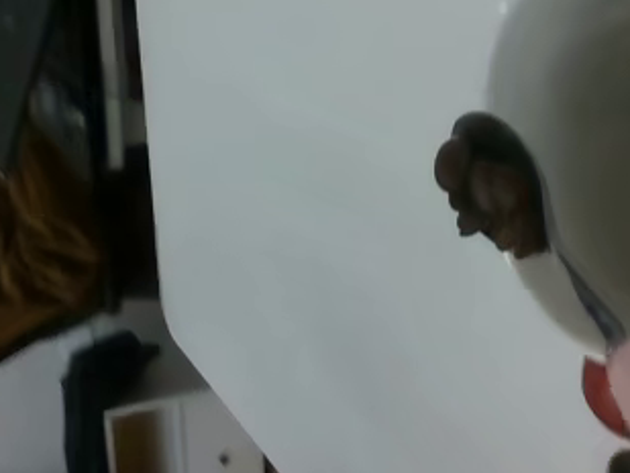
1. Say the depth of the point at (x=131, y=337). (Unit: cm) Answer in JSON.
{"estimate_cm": 321.4}
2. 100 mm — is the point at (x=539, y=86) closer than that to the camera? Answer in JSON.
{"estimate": false}
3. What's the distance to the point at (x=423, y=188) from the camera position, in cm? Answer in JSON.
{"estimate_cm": 49.5}
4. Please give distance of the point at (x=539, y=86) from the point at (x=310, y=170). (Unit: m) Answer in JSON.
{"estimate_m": 0.344}
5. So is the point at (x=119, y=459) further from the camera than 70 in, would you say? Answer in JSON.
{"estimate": true}
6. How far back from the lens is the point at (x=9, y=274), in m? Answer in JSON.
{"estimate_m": 1.801}
